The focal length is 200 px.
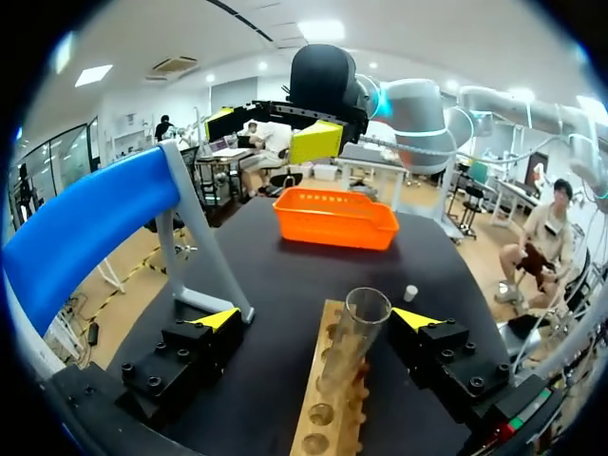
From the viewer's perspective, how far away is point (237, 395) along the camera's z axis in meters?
0.185

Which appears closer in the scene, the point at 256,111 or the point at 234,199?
the point at 256,111

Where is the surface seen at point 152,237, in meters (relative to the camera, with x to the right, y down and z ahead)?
(-1.912, 0.004, 1.830)

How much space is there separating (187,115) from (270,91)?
2.389 m

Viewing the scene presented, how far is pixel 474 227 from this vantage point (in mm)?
2358

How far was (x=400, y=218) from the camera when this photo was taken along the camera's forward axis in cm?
63.2

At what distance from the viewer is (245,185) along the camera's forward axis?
2.539m

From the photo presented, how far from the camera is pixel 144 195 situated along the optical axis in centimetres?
13.7

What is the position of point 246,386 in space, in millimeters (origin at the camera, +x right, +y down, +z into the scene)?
(-88, 194, 200)

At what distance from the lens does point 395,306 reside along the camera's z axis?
328 mm

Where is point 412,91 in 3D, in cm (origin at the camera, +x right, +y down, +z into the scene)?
(15.6, -23.0, 22.7)

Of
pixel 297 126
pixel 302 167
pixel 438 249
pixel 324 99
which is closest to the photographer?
pixel 324 99

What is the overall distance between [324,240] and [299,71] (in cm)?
36.9

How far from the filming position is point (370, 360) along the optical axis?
0.242 metres

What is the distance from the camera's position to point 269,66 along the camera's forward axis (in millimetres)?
3307

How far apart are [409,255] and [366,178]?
11.797ft

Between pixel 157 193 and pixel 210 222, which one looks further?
pixel 210 222

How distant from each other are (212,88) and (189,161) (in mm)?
5464

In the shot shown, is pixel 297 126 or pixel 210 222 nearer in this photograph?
pixel 297 126

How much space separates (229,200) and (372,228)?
2.364 meters

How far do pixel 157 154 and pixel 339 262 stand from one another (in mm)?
383

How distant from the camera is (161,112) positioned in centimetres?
308.4

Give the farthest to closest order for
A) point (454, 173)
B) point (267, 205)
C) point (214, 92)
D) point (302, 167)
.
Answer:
point (214, 92) → point (302, 167) → point (454, 173) → point (267, 205)
